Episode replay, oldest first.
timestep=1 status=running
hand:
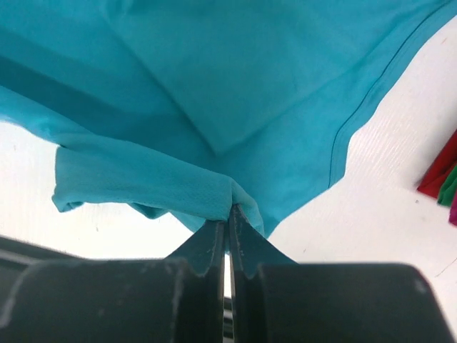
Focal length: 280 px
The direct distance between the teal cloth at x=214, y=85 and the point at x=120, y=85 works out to 3.0 inches.
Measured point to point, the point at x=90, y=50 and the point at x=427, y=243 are 14.7 inches apart.
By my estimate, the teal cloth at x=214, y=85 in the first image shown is 8.9 inches from the camera.
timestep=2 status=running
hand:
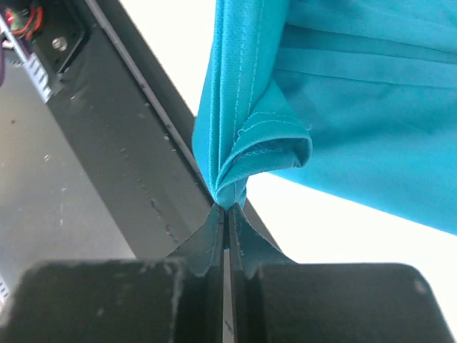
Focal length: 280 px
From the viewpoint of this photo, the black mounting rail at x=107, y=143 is 12.3 inches away.
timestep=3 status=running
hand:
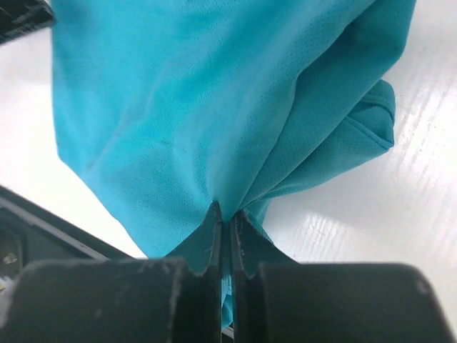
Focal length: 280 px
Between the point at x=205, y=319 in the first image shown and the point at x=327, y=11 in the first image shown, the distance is 8.9 inches.
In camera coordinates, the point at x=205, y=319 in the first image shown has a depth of 2.3 inches.
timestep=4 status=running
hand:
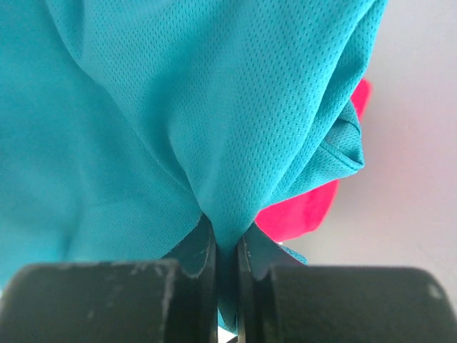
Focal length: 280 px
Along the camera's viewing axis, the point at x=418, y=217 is 14.3 inches out.
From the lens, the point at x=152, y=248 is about 5.9 inches away.
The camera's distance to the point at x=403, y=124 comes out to 14.5 inches.
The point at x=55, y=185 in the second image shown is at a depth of 14.6 inches.
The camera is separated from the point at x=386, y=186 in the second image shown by 8.3 inches.
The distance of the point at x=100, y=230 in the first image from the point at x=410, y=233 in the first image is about 12.8 inches.
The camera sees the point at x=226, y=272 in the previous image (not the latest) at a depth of 4.2 inches.
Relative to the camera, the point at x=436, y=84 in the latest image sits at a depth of 13.6 inches.
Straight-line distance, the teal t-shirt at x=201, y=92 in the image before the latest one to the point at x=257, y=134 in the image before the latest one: 2.9 inches.
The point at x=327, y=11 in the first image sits 8.1 inches from the camera.
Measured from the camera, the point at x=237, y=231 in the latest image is 3.9 inches away.
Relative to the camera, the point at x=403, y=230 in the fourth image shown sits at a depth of 14.8 inches.
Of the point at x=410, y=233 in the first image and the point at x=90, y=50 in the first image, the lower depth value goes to the point at x=90, y=50 in the first image.
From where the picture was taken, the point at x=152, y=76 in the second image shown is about 10.8 inches away.
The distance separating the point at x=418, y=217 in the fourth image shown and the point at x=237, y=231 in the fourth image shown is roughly 14.4 inches.
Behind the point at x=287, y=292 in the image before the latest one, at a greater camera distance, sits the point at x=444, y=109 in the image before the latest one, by 5.0 inches.
